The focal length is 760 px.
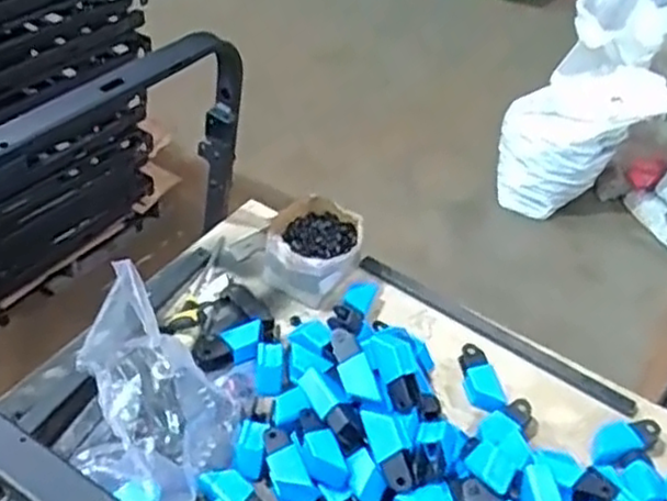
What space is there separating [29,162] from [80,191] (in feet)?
0.543

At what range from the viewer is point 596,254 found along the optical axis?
7.676 feet

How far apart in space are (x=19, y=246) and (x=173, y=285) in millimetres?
922

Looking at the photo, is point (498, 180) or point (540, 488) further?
point (498, 180)

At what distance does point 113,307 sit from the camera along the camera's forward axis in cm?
85.4

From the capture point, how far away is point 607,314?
7.563 feet

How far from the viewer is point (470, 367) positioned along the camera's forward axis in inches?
34.85

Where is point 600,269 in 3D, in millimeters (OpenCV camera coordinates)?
(808, 58, 2323)

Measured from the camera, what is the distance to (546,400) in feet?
2.897

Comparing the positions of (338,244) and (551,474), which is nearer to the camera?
(551,474)

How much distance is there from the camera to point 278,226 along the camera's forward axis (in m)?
1.005

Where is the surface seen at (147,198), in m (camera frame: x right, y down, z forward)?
(-0.504, -0.141, 2.043)

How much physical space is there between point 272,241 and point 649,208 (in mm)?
1995

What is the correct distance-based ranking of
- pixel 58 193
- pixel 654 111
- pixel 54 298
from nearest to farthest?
1. pixel 58 193
2. pixel 54 298
3. pixel 654 111

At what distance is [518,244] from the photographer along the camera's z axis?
2455 millimetres

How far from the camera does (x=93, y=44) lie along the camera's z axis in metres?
1.648

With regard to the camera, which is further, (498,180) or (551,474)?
(498,180)

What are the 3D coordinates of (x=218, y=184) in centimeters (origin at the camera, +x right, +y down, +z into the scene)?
(-15.8, -9.1, 103.8)

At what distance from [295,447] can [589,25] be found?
7.585 ft

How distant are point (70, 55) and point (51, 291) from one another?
0.720m

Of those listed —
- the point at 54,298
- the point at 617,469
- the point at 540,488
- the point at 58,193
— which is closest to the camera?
the point at 540,488

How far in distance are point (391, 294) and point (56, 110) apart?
0.496m

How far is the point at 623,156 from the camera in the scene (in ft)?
8.701
